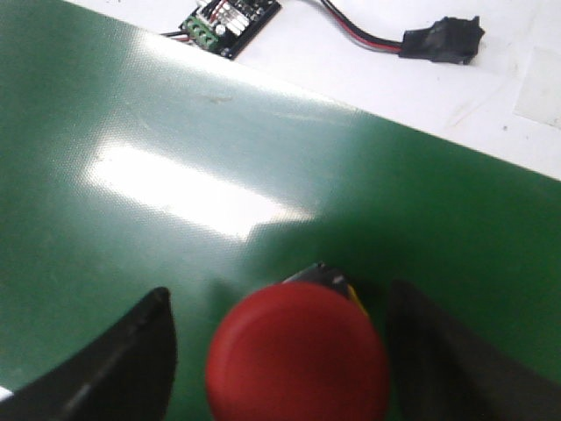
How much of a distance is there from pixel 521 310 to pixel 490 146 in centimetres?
10.6

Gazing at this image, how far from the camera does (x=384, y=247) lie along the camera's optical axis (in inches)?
6.32

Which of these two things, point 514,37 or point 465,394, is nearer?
point 465,394

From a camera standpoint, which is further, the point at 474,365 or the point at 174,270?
the point at 174,270

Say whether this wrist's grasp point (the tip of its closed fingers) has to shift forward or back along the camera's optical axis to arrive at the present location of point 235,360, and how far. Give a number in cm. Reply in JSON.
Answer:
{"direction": "back", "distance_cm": 2.8}

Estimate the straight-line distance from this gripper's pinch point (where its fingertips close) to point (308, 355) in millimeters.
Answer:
30

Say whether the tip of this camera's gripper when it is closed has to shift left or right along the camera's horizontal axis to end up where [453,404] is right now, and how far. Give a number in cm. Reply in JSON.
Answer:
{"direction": "right", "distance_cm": 2.9}

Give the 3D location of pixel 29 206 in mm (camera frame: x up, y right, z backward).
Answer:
(-2, -97, -169)

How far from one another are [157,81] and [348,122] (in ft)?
0.253

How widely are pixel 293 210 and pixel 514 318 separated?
0.088 metres

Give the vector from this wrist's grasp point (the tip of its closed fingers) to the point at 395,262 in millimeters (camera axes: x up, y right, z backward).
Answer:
(9, 41, -43)

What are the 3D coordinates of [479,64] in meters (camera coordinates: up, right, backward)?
(0.074, 0.110, -0.238)

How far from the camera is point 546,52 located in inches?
9.35

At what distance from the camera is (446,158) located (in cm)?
16.2

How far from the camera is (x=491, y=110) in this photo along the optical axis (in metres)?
0.235

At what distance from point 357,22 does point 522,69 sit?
0.307ft

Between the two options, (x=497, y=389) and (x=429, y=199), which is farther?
(x=429, y=199)

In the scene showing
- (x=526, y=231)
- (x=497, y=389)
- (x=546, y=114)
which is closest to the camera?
(x=497, y=389)

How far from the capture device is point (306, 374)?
0.086m

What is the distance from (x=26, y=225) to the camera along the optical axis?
6.64 inches

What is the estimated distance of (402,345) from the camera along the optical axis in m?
0.104

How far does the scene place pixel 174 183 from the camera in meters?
0.167

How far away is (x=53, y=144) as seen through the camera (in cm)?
17.2

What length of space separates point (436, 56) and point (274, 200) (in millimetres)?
135

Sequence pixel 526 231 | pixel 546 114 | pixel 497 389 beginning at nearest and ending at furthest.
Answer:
1. pixel 497 389
2. pixel 526 231
3. pixel 546 114

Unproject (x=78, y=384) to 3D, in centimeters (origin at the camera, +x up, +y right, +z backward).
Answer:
(-3.0, -3.3, -7.1)
